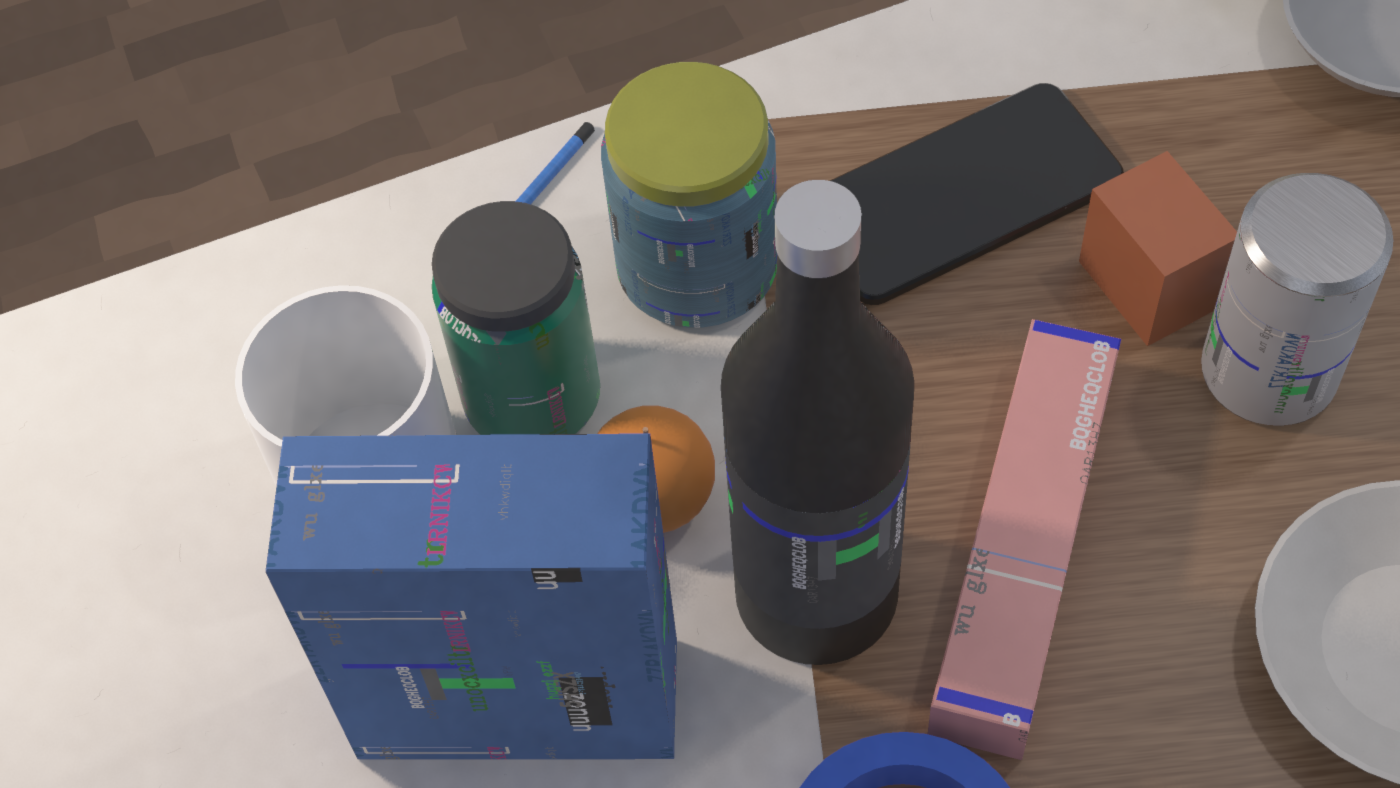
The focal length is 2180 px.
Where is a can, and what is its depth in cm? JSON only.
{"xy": [1295, 297], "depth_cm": 95.2}
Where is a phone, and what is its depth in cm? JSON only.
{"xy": [973, 188], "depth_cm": 111.8}
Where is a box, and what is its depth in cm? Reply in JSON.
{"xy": [481, 592], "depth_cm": 83.0}
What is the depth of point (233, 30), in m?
2.404
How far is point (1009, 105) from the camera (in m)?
1.144
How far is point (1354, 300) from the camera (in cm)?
95.5
